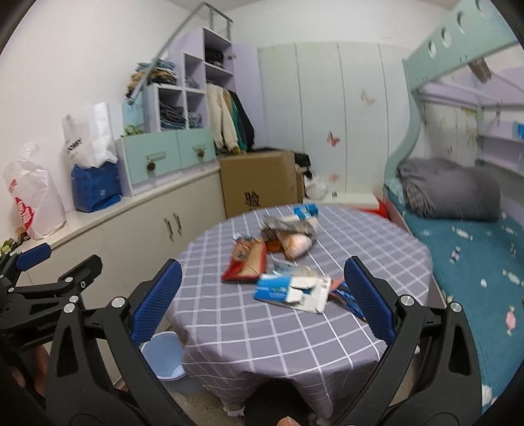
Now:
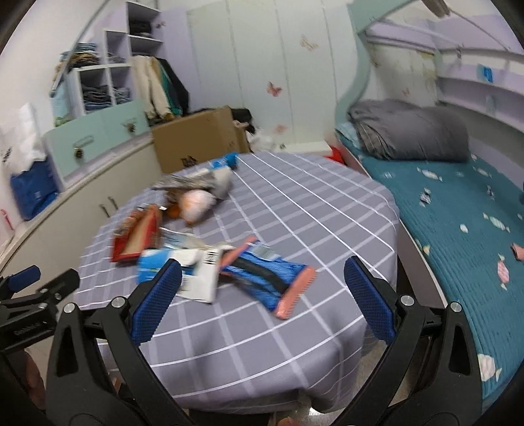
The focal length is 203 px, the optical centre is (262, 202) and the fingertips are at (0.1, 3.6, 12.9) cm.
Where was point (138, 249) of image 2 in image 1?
[256, 272]
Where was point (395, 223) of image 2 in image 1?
[431, 272]
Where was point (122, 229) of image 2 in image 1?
[241, 255]
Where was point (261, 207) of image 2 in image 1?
[343, 253]
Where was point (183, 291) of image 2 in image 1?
[298, 305]
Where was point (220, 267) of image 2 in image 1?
[329, 290]
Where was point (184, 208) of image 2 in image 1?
[290, 247]
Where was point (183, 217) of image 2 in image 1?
[289, 253]
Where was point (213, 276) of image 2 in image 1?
[325, 296]
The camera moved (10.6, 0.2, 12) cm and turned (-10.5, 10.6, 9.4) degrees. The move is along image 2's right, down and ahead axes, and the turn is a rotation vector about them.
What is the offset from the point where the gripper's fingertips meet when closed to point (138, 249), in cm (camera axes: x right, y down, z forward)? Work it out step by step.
Match in image 1: (256, 272)
Lens distortion: too large to triangulate
Depth ≈ 22.9 cm
Right of the camera ≈ -16.6 cm
Down from the camera ≈ 6.3 cm
From the fingertips = (right, down, depth) - fingertips = (-16.6, 6.3, 22.9) - (0.1, 3.6, 12.9) = (-16.7, 2.7, 10.0) cm
Between the fingers? no
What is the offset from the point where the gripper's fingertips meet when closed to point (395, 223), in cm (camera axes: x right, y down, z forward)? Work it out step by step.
Match in image 1: (431, 272)
Lens distortion: too large to triangulate
Depth ≈ 22.5 cm
Right of the camera ≈ 17.6 cm
Down from the camera ≈ 2.8 cm
From the fingertips = (right, down, depth) - fingertips = (17.6, 2.8, 22.5) - (0.1, 3.6, 12.9) = (17.5, -0.8, 9.6) cm
Between the fingers? no
